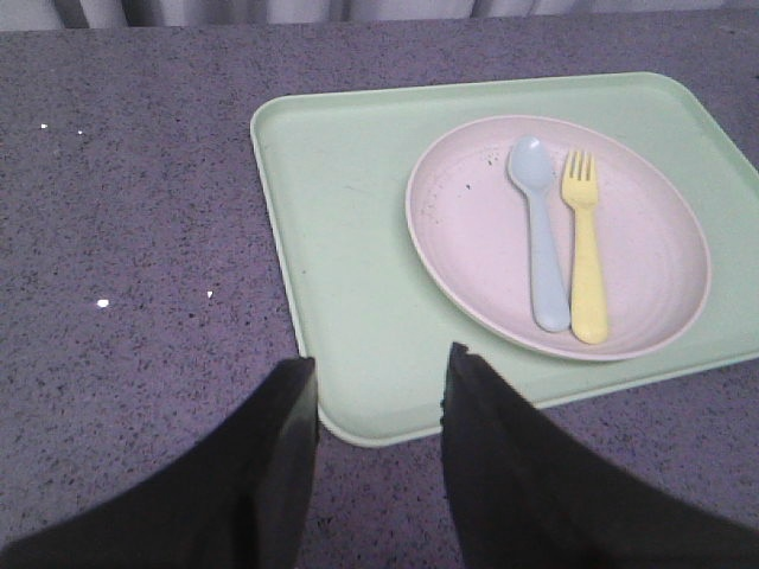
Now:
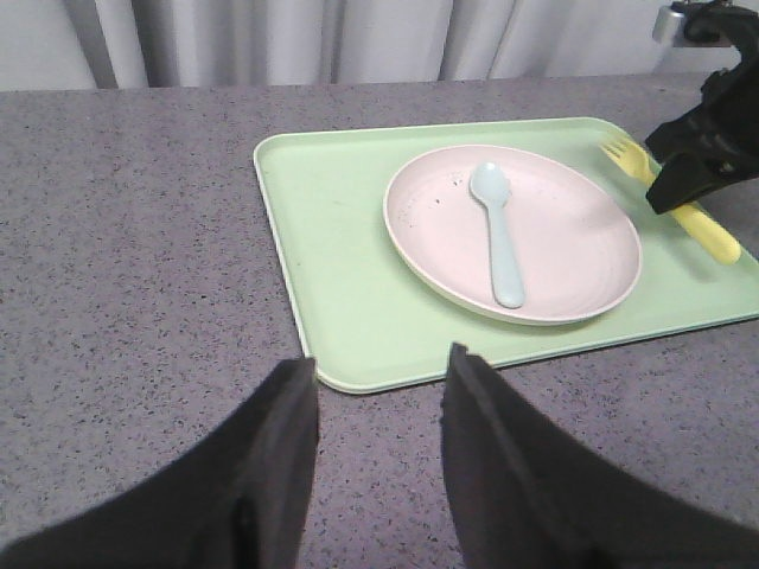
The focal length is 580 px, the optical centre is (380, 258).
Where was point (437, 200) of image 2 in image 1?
[467, 186]
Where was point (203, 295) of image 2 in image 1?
[191, 313]
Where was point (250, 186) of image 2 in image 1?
[247, 164]
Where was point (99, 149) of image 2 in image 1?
[66, 114]
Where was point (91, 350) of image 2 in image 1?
[59, 389]
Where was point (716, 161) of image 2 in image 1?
moved
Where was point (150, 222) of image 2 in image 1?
[127, 213]
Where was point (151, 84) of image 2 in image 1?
[128, 22]
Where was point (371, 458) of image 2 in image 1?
[387, 527]
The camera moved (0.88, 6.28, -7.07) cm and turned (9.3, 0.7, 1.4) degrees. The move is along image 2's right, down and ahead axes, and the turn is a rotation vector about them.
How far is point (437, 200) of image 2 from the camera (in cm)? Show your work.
In image 1: (467, 186)
Lens distortion: small
Corrected for the turn = (467, 186) rotated by (-9.3, -0.7, -1.4) degrees = (459, 279)
Disparity in y = 279 - 200 = 79 px
Pixels from centre = 279 - 258 = 21 px
Depth = (focal length * move down - pixels from centre * move ahead) / disparity = (580 * 6.28 - 21 * (-7.07)) / 79 = (3642.4 - (-148.47)) / 79 = 3790.87 / 79 = 48.0 cm
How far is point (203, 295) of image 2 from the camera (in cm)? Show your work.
In image 1: (191, 313)
Lens distortion: small
Corrected for the turn = (191, 313) rotated by (-9.3, -0.7, -1.4) degrees = (180, 416)
Disparity in y = 416 - 295 = 121 px
Pixels from centre = 416 - 258 = 158 px
Depth = (focal length * move down - pixels from centre * move ahead) / disparity = (580 * 6.28 - 158 * (-7.07)) / 121 = (3642.4 - (-1117.06)) / 121 = 4759.46 / 121 = 39.3 cm
